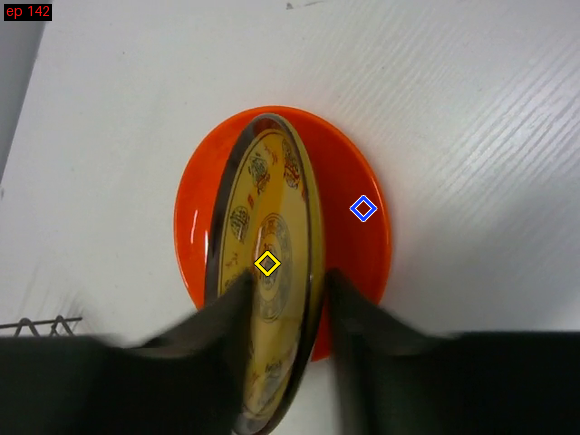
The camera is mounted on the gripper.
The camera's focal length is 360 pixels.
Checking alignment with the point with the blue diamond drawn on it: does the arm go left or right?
Right
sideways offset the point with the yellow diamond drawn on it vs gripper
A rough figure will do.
1 centimetre left
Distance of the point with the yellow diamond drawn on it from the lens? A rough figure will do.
16 centimetres
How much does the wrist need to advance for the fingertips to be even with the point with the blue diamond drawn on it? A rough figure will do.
4 centimetres
